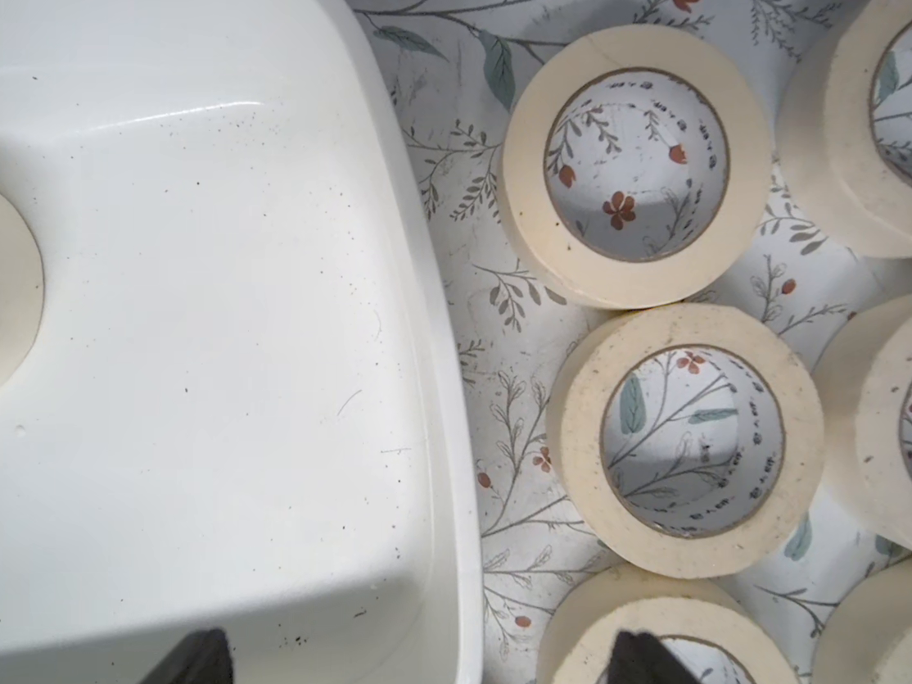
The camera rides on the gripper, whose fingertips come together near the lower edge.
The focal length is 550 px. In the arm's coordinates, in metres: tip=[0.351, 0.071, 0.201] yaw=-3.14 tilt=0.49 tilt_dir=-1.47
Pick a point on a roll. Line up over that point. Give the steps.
Roll: pixel (637, 147)
Spot straight below the gripper: (444, 507)
Gap right in the image: about 0.095 m
Gap up in the image: about 0.152 m
Image right, in the arm's axes = (cos(yaw), sin(yaw)) = (cos(-3.14), sin(-3.14)) = (-1.000, -0.002)
Image up, in the arm's axes = (-sin(yaw), cos(yaw)) = (0.002, -1.000)
Move = gap right * image right + gap up * image up = 0.095 * (-1.000, -0.002) + 0.152 * (0.002, -1.000) = (-0.095, -0.152) m
Goal = tip + move = (0.351, 0.071) + (-0.095, -0.152) = (0.256, -0.081) m
Length of the move = sqrt((-0.095)^2 + (-0.152)^2) = 0.179 m
Lined up before moving (within 0.02 m)? 0.179 >= 0.02, so no
